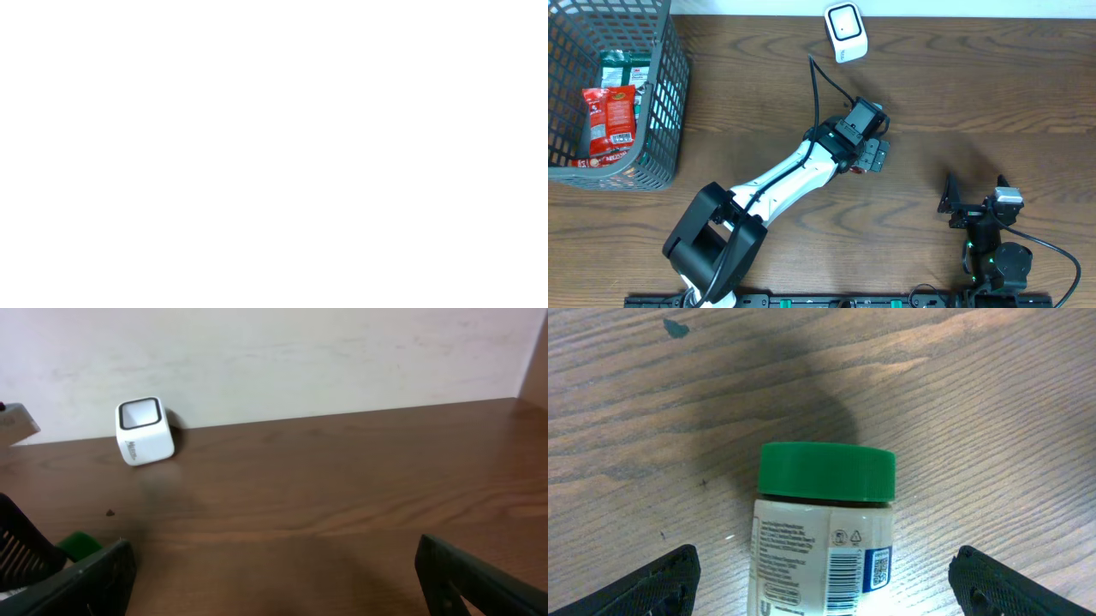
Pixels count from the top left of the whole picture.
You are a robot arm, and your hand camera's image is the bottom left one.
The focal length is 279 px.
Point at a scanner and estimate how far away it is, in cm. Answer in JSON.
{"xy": [143, 430], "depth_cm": 46.8}
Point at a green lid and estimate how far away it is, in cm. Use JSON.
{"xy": [79, 542], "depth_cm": 25.4}
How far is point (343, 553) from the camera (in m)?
0.287
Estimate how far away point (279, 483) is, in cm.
40.2
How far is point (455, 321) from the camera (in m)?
0.512
